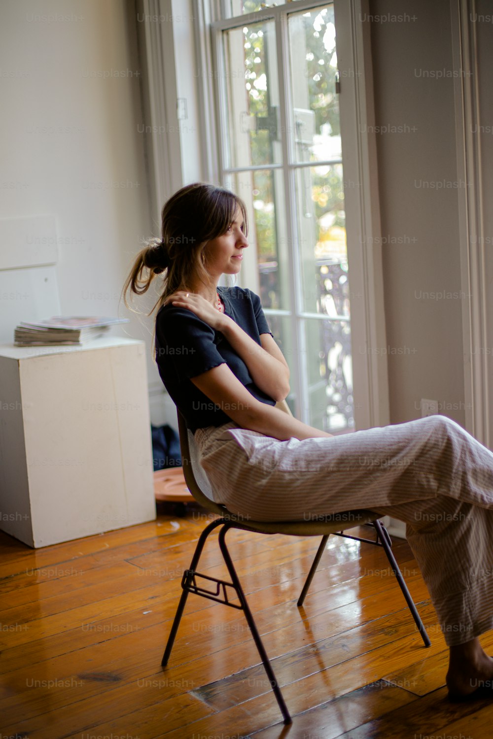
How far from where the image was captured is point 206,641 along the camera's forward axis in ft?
7.16

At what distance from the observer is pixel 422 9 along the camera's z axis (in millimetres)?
2467

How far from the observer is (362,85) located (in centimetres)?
266

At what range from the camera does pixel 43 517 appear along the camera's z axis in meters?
2.97

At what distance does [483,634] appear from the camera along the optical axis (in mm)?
2102

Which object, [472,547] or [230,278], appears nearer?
[472,547]

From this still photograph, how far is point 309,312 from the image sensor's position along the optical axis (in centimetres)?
335

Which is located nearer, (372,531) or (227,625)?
(227,625)

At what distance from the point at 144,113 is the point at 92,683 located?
261cm

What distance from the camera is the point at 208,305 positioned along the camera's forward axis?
1.95 meters

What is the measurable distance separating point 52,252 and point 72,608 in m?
1.62

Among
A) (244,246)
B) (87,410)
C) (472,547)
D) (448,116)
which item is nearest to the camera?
(472,547)

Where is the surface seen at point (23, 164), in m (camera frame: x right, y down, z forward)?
(-0.93, -0.85, 3.37)

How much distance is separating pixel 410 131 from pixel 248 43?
1.13 metres

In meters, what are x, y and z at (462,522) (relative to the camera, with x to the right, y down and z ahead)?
(0.46, 0.33, 1.73)

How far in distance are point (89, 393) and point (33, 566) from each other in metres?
0.65

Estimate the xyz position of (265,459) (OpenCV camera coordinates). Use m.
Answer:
(0.04, 0.20, 1.79)

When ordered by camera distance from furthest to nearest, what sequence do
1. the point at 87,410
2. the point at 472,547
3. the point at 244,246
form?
the point at 87,410
the point at 244,246
the point at 472,547

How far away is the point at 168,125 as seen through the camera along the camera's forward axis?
3609 mm

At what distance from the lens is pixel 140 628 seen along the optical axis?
2283 mm

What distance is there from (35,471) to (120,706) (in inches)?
48.3

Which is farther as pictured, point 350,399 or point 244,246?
point 350,399

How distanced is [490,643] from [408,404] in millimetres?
926
